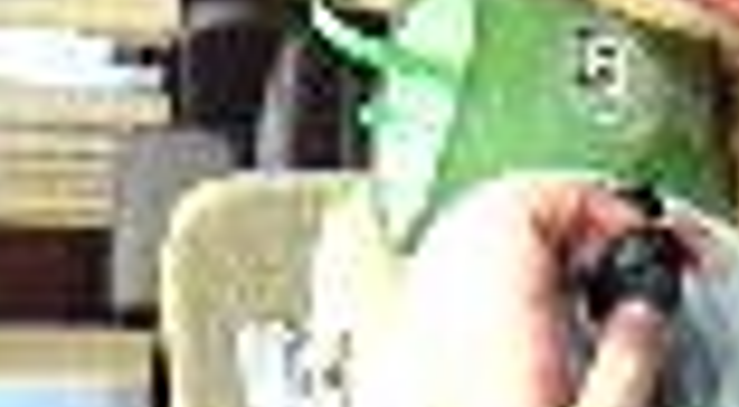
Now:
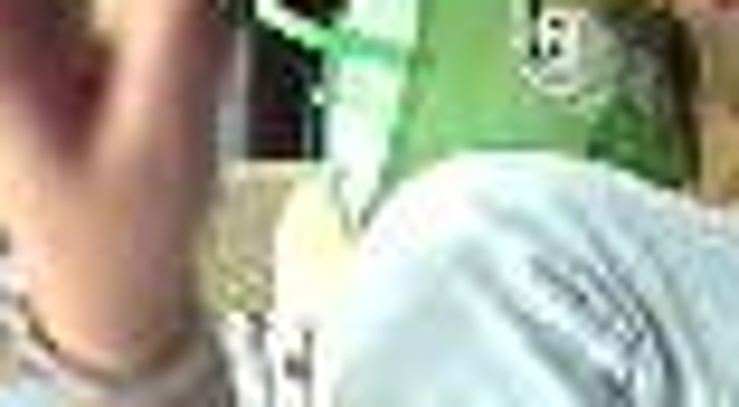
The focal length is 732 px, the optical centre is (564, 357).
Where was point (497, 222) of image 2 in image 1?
moved
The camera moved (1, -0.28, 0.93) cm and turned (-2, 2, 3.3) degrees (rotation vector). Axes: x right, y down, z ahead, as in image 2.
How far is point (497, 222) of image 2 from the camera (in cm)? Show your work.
In image 1: it moved, so can't triangulate
Estimated depth ≈ 34.2 cm
